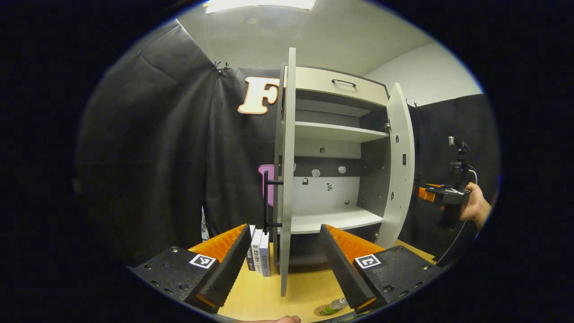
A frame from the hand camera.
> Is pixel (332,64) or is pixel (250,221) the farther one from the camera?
pixel (332,64)
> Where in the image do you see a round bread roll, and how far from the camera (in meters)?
I'd need a view that shows the round bread roll, and this one doesn't.
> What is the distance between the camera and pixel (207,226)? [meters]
0.652 m
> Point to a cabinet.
(336,179)
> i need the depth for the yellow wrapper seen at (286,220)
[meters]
This image doesn't seem to have a yellow wrapper in it.
